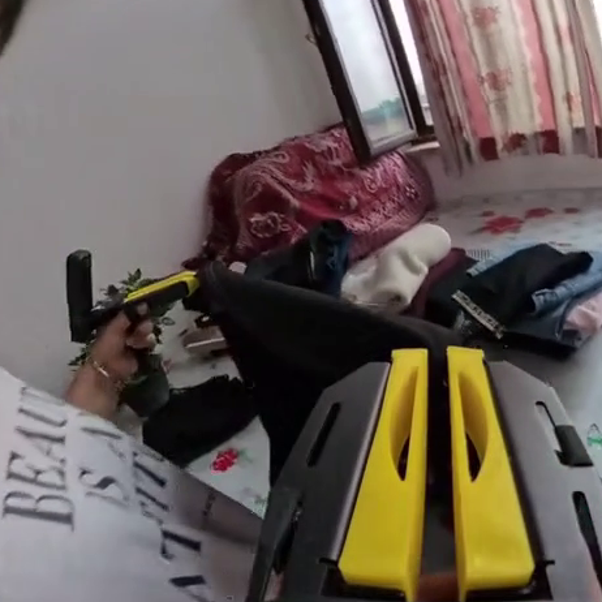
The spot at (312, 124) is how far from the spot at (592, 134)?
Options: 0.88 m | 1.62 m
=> 1.62 m
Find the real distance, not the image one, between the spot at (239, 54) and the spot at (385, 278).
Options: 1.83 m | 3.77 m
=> 1.83 m
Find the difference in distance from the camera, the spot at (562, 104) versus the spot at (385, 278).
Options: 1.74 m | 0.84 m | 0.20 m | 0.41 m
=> 0.41 m
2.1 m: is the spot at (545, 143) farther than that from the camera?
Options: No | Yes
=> No
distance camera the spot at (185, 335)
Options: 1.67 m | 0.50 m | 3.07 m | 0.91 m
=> 1.67 m
